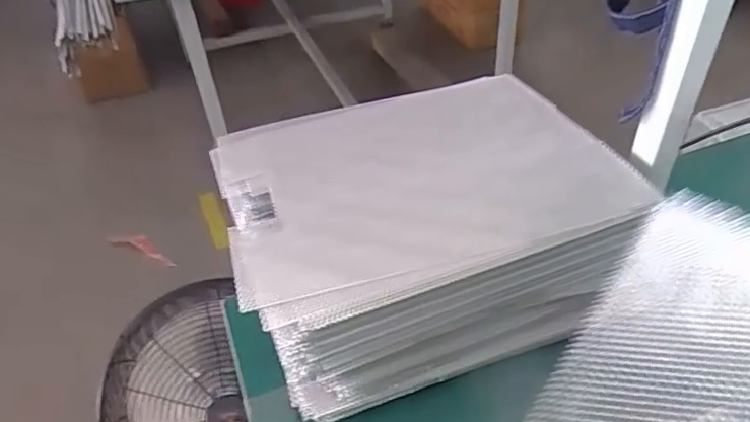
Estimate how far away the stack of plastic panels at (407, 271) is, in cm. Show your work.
Edge pixels: (236, 291), (659, 193)
Actual size: about 44.0 cm
Size in pixels = sqrt((659 - 236)^2 + (291 - 193)^2) = 434 px
Focal length: about 580 px
Distance from the camera = focal length * actual size / size in pixels = 580 * 44.0 / 434 = 58.8 cm
